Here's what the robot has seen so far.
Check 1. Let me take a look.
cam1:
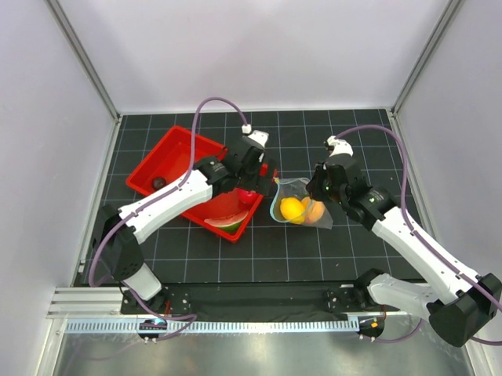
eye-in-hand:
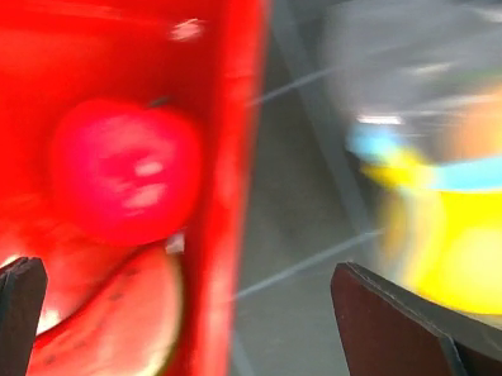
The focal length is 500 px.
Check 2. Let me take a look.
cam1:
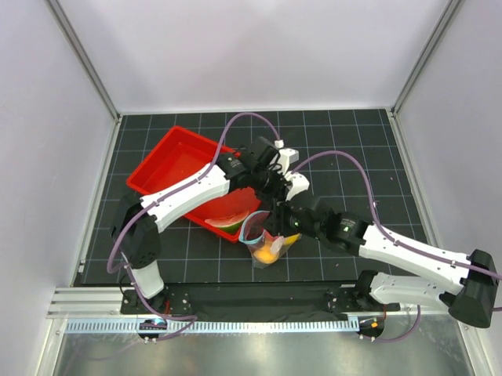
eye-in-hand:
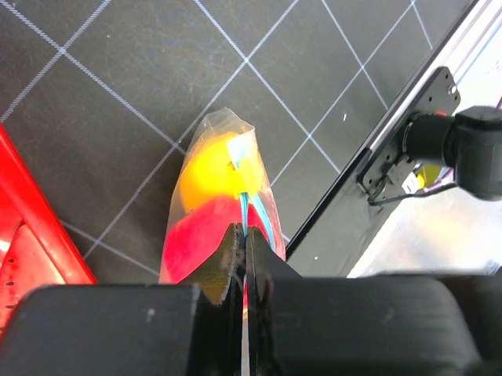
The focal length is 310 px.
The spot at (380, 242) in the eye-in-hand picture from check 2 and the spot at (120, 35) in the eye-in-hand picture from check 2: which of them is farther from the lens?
spot at (380, 242) in the eye-in-hand picture from check 2
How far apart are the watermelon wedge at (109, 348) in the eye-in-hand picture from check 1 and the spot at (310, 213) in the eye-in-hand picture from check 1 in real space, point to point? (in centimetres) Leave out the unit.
15.0
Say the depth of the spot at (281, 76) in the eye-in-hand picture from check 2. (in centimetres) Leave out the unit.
30.9
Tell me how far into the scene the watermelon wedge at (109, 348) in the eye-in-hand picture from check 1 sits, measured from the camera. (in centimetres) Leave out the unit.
27.9
